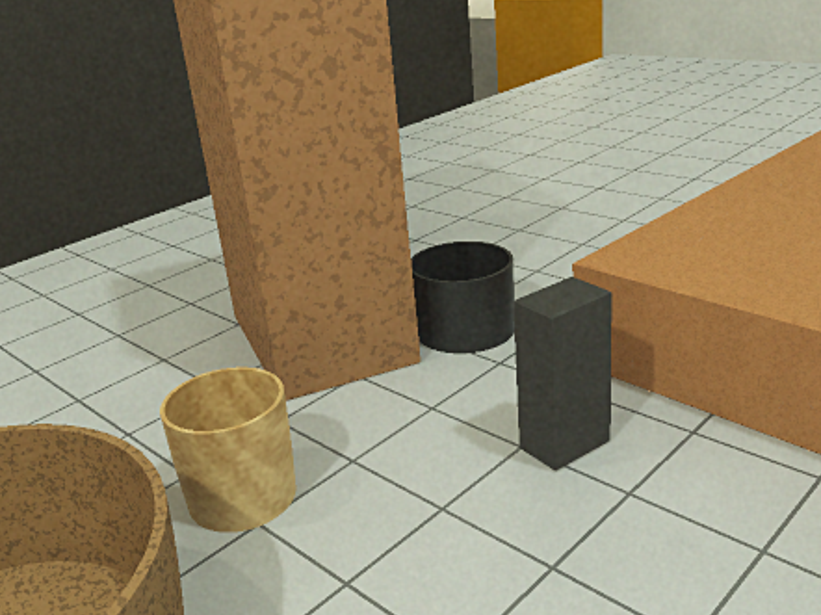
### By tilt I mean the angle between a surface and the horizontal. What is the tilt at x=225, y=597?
0 deg.

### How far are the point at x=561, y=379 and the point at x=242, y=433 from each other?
103 mm.

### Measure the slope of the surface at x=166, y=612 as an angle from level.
86 deg.

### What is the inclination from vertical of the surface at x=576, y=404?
0 deg.

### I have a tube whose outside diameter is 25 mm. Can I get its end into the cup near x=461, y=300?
Yep.

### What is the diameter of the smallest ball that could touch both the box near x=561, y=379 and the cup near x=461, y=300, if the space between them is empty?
64 mm.

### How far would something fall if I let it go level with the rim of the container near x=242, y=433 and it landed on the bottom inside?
32 mm.

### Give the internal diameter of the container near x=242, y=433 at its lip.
37 mm.

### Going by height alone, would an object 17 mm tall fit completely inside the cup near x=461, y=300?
Yep.

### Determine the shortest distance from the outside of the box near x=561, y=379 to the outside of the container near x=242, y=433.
78 mm.

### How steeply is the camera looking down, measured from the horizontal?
26 deg.

